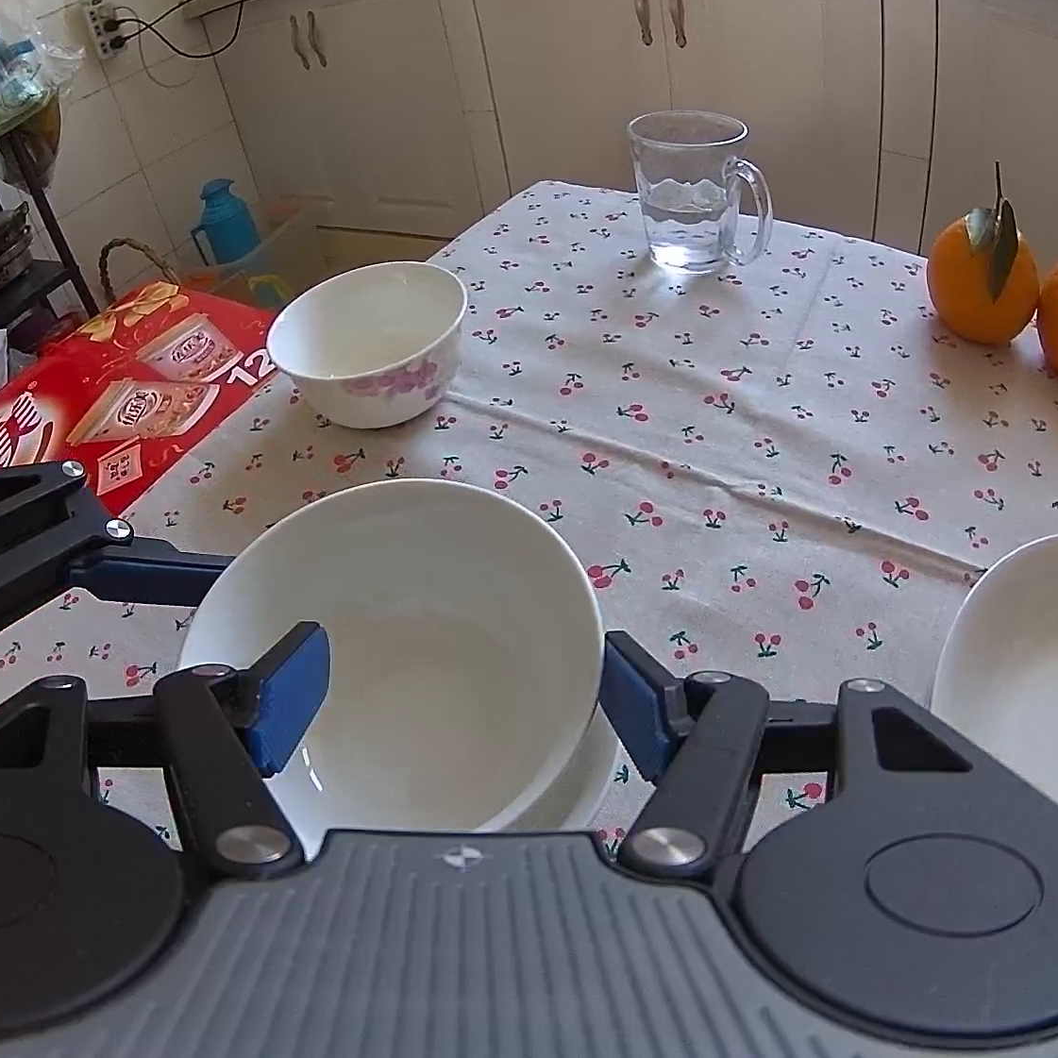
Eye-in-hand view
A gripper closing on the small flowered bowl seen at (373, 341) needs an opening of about 10 cm.
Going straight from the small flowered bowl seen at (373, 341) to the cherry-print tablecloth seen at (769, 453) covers 23 cm.
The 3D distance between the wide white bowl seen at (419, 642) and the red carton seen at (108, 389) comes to 48 cm.
